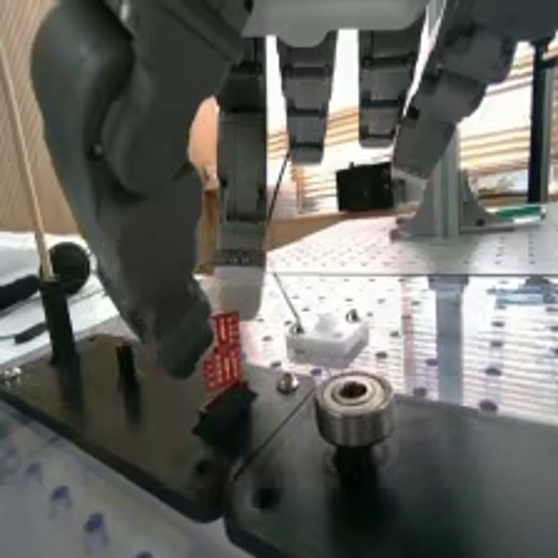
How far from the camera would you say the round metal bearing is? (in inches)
3.7

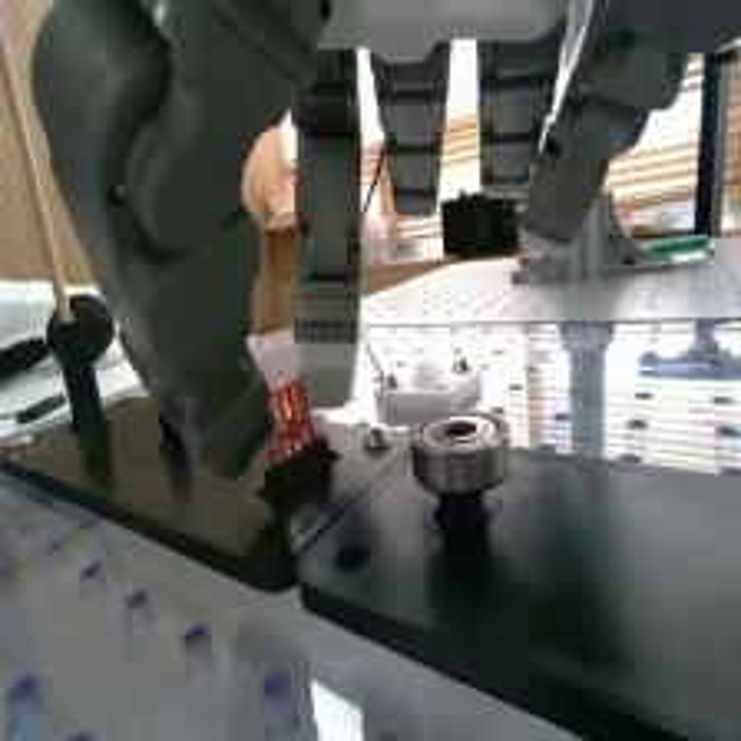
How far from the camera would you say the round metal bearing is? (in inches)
3.9

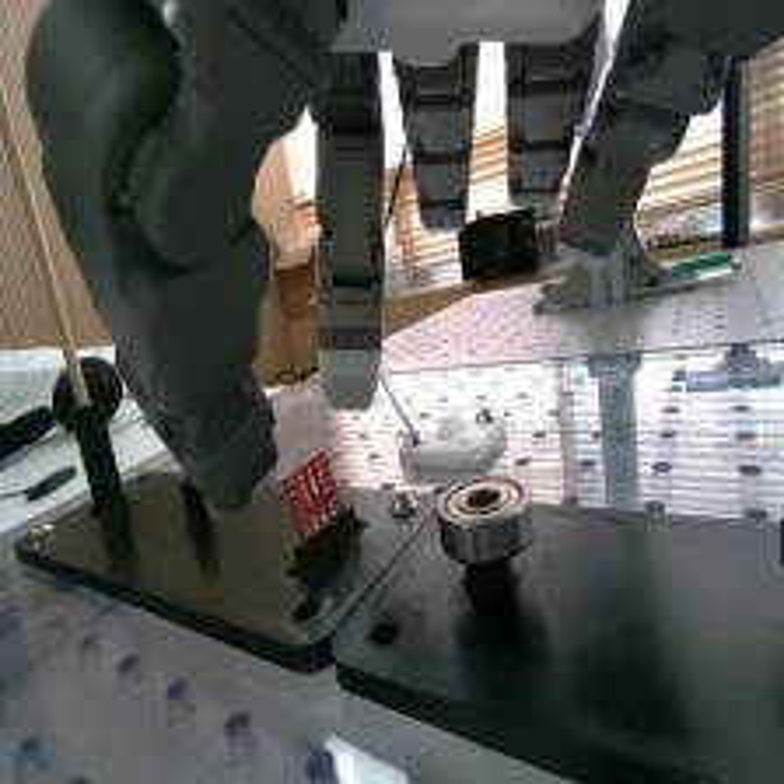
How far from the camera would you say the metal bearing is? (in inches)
4.4

